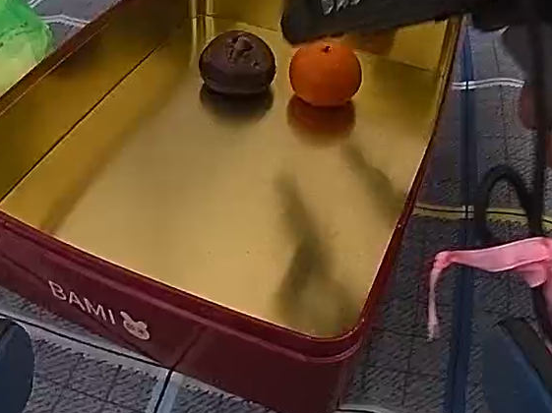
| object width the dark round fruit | 4.2 centimeters |
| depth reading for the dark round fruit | 32.1 centimeters |
